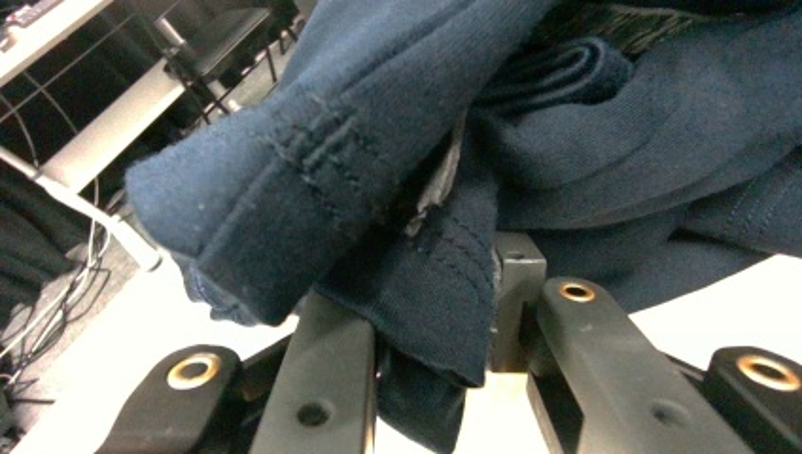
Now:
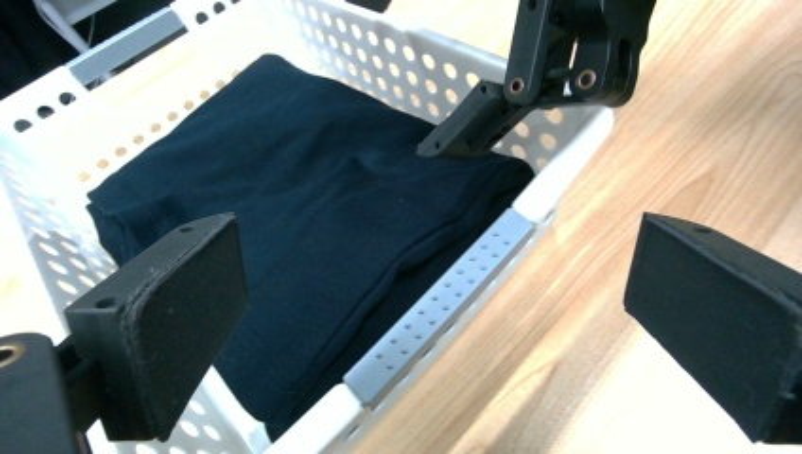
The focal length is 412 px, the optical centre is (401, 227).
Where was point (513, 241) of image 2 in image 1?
out of view
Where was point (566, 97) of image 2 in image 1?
moved
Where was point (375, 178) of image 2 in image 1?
out of view
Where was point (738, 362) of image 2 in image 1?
on the gripper
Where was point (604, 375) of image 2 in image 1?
out of view
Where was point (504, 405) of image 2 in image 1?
out of view
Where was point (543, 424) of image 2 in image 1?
out of view
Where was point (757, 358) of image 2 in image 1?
on the gripper
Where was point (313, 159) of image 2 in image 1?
out of view
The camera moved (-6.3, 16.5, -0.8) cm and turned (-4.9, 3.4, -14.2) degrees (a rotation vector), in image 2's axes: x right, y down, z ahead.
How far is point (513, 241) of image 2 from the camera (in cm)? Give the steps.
In image 1: out of view, so can't triangulate
Depth by eye: about 13.5 cm
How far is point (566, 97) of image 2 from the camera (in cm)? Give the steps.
In image 1: it moved, so can't triangulate
Depth by eye: about 12.5 cm
